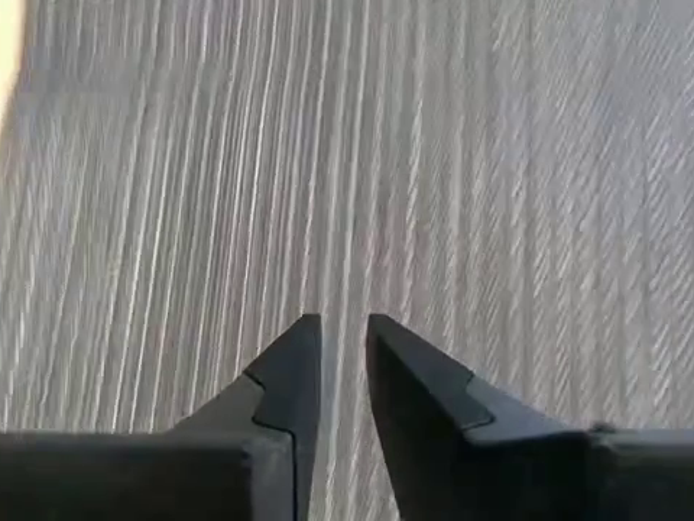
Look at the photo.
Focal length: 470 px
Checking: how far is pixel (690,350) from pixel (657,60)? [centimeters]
10.1 cm

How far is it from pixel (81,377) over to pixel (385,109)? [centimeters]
15.1 cm

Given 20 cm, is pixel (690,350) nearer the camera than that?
yes

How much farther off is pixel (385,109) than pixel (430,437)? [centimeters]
10.9 cm

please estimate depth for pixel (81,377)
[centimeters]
16.5 cm

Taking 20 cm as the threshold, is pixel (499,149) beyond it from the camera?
no

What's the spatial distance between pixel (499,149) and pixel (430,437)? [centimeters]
12.9 cm

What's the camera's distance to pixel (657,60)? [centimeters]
17.2 cm

